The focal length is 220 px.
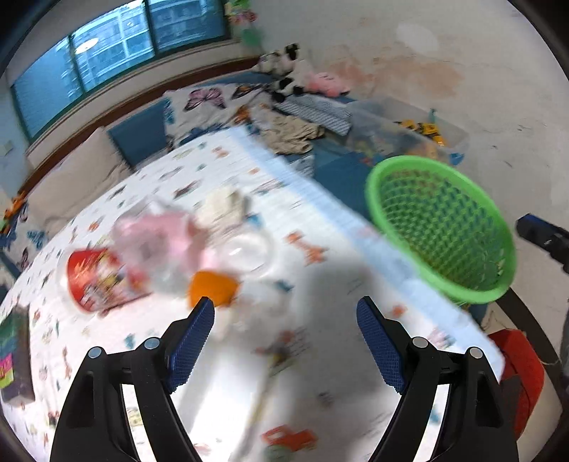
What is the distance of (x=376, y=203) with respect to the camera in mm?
247

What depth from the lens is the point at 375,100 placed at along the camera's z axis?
76.1cm

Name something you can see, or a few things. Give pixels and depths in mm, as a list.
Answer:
- orange peel (212, 290): 176 mm
- counter (331, 341): 171 mm

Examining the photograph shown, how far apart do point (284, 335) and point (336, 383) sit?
0.063 m

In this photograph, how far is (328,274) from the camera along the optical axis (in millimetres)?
212

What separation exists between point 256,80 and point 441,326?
1380mm

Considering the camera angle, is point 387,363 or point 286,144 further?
point 286,144

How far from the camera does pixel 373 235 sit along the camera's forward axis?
230 mm

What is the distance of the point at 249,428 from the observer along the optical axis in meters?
0.128

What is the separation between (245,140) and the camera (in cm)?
41.2

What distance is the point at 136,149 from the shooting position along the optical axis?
87.1 cm

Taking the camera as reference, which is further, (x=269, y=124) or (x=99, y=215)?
(x=269, y=124)

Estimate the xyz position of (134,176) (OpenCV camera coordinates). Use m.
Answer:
(-0.337, -0.149, 0.398)

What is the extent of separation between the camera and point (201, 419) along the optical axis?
0.432 ft

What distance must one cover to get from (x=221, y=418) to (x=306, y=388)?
0.253 ft

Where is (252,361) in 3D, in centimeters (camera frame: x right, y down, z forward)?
(-2.6, 10.2, 16.6)

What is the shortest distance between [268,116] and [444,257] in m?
0.970

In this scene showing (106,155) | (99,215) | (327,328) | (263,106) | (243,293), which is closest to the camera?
(327,328)
